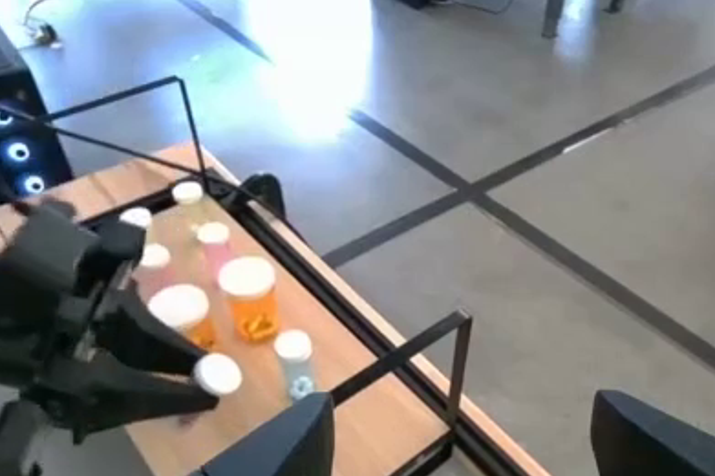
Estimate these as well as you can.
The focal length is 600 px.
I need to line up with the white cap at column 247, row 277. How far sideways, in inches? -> Around 6.1 inches left.
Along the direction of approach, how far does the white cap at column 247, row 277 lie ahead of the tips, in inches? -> 14.8 inches from the fingertips.
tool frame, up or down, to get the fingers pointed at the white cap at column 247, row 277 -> You'd move down.
